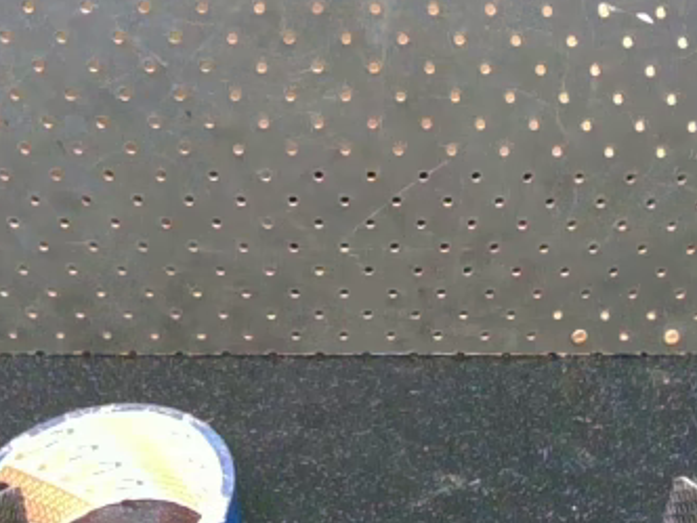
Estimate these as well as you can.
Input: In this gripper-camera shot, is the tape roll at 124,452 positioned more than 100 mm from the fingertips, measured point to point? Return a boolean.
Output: True
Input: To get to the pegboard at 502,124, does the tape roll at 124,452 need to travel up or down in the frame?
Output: up
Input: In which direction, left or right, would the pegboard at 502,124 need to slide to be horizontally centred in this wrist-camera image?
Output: left
